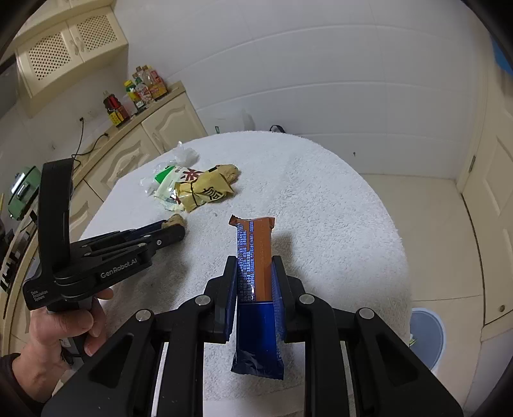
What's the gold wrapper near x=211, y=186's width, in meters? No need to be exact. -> 0.03 meters
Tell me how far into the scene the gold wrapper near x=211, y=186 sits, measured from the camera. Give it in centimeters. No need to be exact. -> 21 centimeters
